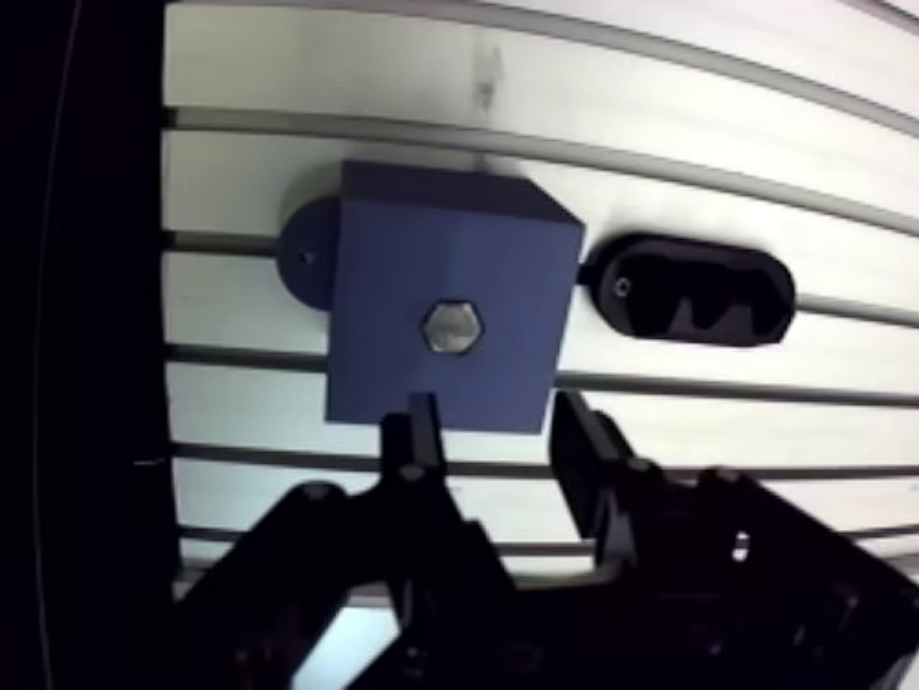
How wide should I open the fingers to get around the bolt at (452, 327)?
0.018m
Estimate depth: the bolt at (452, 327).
0.216m
